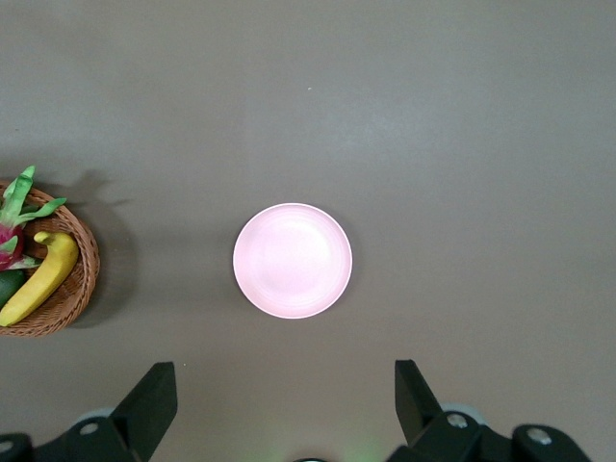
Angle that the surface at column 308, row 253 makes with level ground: 1°
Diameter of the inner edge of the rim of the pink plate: 18 cm
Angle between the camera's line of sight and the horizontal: 81°
